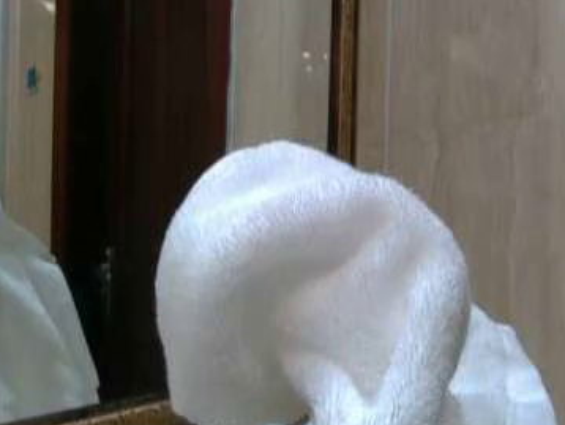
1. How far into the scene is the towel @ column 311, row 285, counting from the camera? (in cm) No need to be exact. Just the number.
19
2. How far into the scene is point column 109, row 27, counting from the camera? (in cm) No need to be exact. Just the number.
154
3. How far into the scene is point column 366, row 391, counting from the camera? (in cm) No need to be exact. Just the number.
18
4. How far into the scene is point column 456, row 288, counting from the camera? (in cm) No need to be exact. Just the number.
17
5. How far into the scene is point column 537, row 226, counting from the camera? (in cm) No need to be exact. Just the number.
58
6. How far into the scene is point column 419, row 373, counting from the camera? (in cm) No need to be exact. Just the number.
17
